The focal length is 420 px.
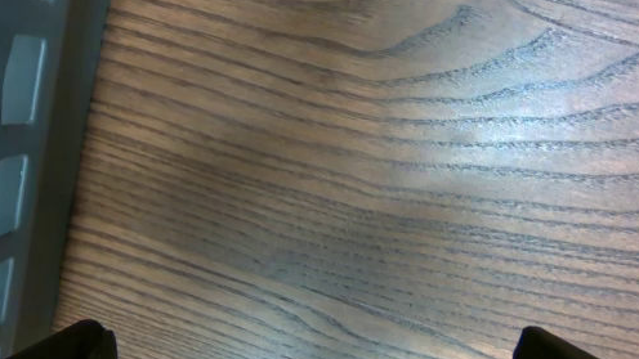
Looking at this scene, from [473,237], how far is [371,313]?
51mm

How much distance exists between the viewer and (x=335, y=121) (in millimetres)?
162

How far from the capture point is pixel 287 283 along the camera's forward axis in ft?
0.57

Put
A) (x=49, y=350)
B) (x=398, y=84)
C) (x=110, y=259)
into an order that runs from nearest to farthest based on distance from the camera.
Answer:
1. (x=49, y=350)
2. (x=398, y=84)
3. (x=110, y=259)

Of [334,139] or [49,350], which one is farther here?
[334,139]

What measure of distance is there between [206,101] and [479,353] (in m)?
0.15

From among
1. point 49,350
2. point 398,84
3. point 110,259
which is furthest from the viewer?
point 110,259

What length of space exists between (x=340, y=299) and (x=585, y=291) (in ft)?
0.31

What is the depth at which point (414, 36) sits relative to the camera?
15.3cm

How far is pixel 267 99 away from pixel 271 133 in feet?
0.04

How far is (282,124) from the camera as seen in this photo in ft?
0.54

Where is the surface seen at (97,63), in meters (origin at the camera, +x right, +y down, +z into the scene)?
(-0.090, -0.047, 0.169)

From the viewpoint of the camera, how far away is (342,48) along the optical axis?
0.16 meters

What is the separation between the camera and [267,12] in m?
0.16

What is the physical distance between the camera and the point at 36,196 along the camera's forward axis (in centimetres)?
13.8

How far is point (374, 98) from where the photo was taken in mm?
159

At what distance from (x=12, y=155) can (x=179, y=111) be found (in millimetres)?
62

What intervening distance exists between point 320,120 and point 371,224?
1.80 inches

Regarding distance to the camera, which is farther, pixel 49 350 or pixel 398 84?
pixel 398 84

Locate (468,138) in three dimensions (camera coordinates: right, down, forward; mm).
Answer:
(55, -15, 156)

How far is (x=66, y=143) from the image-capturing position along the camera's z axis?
0.545 ft

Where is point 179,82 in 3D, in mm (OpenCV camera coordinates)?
(-56, -38, 167)
